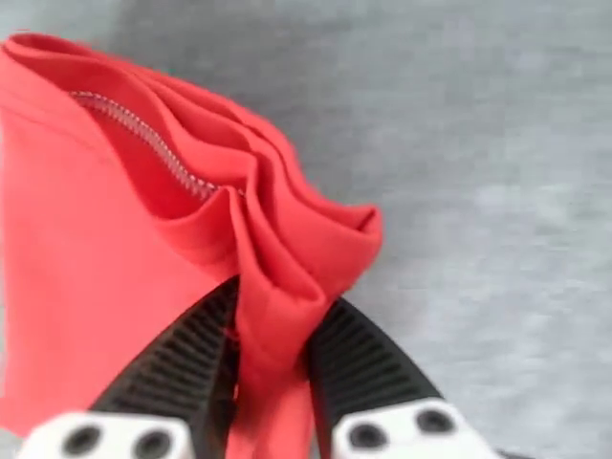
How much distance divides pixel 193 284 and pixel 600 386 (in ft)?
0.536

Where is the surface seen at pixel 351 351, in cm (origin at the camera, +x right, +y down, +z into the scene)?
(1.2, 2.9, 9.9)

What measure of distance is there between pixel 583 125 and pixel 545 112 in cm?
1.3

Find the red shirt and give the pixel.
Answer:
(124, 249)

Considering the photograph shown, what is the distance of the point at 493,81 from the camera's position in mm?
149

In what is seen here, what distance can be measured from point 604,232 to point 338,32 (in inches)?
4.66

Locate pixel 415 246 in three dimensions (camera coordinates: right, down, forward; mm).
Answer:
(44, 8, 165)

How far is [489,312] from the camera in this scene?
0.550ft

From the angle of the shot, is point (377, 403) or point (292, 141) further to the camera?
point (292, 141)

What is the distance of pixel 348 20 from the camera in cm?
15.6

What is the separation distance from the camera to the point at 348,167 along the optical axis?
0.530 feet

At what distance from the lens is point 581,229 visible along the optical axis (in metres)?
0.154

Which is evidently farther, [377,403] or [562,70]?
[562,70]

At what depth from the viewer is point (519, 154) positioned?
5.98 inches

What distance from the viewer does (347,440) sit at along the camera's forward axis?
0.073 metres

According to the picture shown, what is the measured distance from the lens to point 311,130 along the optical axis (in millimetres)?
163

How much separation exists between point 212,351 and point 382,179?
9.3 cm

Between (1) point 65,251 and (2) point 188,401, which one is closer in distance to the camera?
(2) point 188,401
